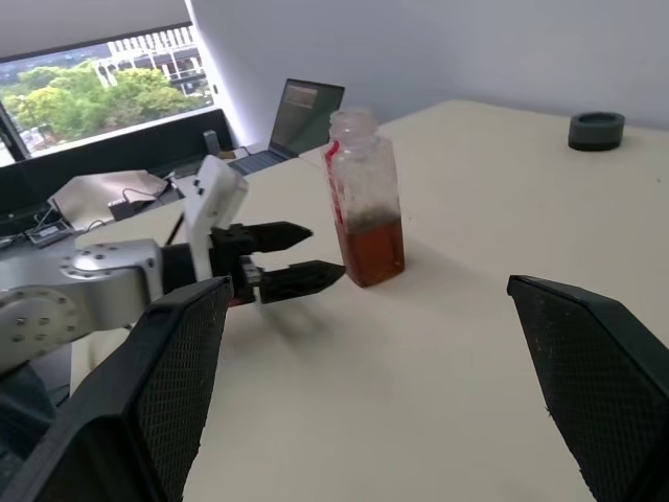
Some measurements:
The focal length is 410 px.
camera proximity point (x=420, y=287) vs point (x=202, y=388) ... point (x=202, y=388)
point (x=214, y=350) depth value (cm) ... 8.9
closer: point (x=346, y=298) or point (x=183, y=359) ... point (x=183, y=359)
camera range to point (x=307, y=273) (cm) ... 33.3
